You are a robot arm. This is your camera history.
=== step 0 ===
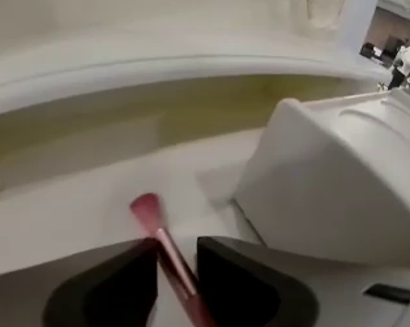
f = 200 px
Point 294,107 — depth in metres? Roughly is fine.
Roughly 0.09 meters.
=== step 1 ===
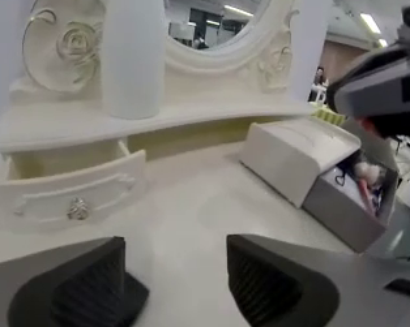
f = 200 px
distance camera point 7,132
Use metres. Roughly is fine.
Approximately 0.16 meters.
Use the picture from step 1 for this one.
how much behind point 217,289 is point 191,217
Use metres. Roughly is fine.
It's 0.07 meters deeper.
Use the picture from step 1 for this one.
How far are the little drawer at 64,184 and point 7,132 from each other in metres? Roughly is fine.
~0.12 meters
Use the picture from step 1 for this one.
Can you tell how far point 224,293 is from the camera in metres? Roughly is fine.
0.18 meters from the camera.
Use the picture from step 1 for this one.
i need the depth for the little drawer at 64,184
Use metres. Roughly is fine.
The little drawer at 64,184 sits about 0.16 meters away.
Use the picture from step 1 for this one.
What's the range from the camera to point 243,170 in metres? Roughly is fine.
Estimated at 0.37 meters.
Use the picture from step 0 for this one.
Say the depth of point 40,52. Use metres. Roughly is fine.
Around 0.08 meters.
